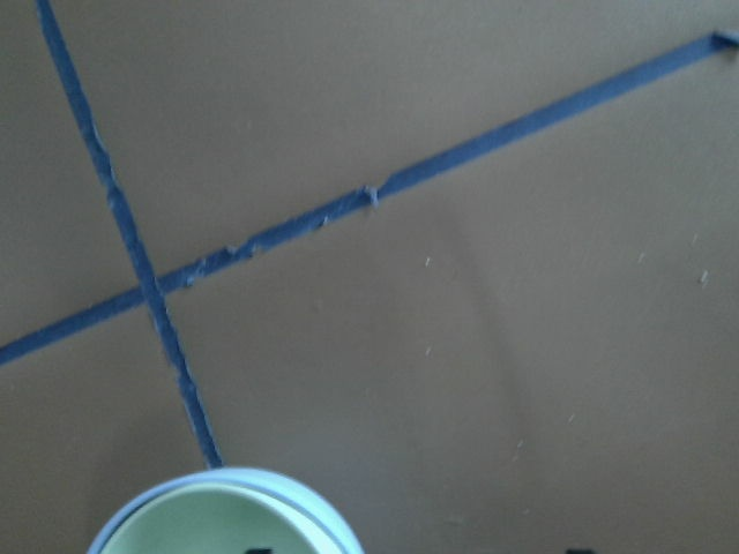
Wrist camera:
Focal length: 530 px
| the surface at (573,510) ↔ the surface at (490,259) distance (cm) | 12.7 |
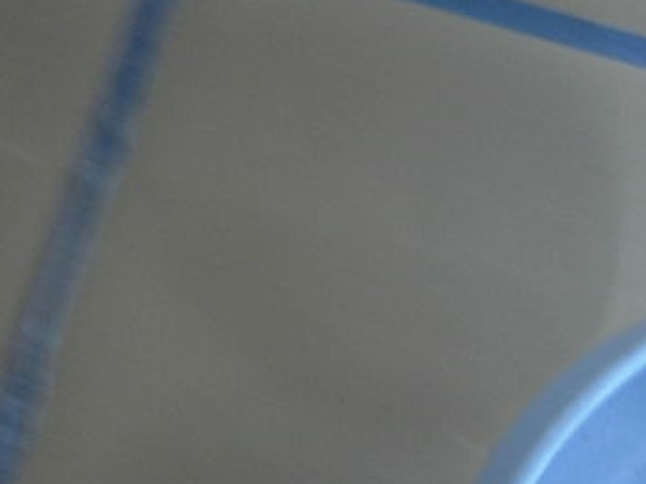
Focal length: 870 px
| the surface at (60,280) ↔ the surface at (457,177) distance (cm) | 12.4 |
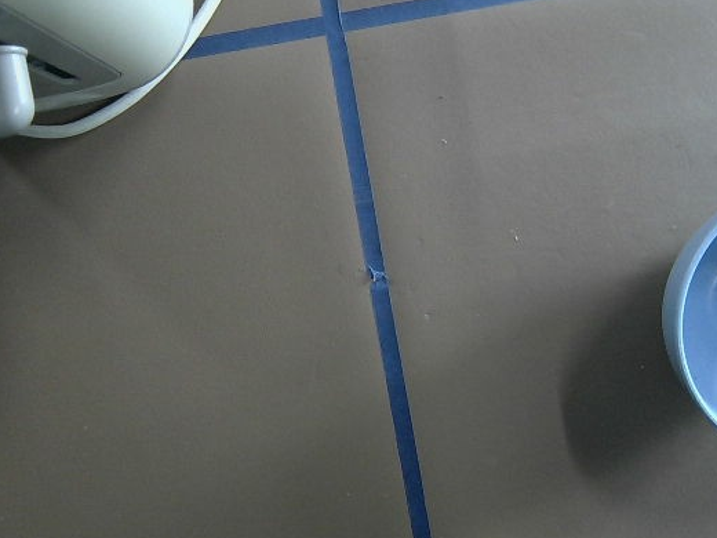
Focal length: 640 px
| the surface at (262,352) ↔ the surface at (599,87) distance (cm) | 22.4 |
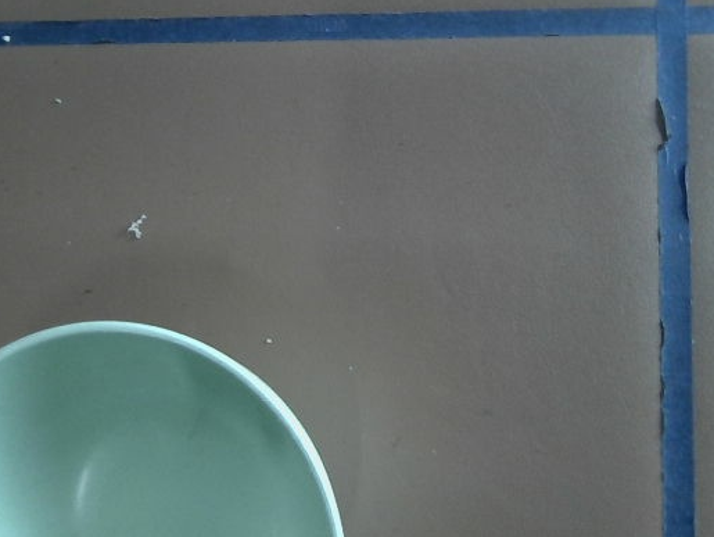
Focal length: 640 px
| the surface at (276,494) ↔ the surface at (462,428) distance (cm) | 6.5 |
